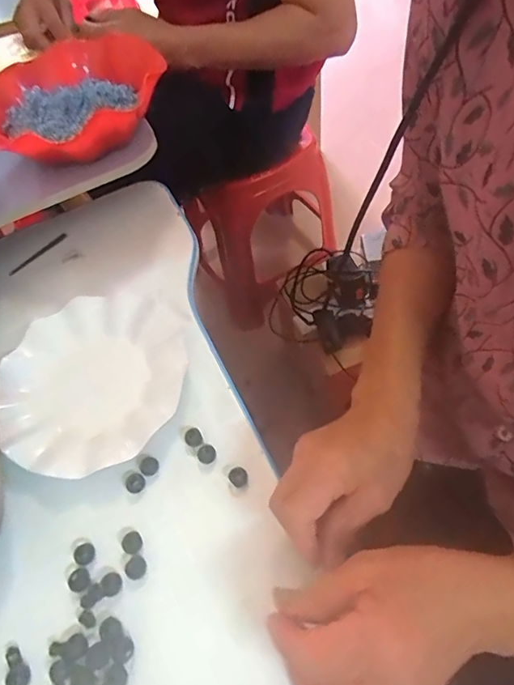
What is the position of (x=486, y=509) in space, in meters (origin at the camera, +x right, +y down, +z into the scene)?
(0.292, 0.211, 0.617)

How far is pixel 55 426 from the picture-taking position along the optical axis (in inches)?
17.01

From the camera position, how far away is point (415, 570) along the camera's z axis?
286 millimetres

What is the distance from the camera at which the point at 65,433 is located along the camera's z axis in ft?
1.404

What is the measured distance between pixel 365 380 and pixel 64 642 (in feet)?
0.968

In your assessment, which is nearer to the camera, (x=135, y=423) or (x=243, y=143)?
(x=135, y=423)

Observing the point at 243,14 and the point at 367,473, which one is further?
the point at 243,14

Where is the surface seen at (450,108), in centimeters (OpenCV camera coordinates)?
(11.7, -14.2, 27.2)

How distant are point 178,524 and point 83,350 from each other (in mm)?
195

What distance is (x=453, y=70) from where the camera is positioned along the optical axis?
25.7 centimetres

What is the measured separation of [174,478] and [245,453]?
0.210 ft

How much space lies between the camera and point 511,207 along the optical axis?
26.8 cm

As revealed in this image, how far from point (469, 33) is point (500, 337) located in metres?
0.198

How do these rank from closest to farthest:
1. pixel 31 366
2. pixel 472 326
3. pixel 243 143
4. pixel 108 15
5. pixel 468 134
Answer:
pixel 468 134 → pixel 472 326 → pixel 31 366 → pixel 108 15 → pixel 243 143

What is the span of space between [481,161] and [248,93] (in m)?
0.616

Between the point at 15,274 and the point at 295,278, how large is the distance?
1.668ft

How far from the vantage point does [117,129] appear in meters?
0.485

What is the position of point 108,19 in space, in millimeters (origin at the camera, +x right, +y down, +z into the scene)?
(-190, -414, 560)

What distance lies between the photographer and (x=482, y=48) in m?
0.244

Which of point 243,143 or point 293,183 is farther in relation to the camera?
point 293,183

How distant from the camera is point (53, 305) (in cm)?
53.4

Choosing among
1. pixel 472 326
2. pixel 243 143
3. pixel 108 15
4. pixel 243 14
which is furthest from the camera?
pixel 243 143

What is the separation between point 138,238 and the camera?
1.885 feet
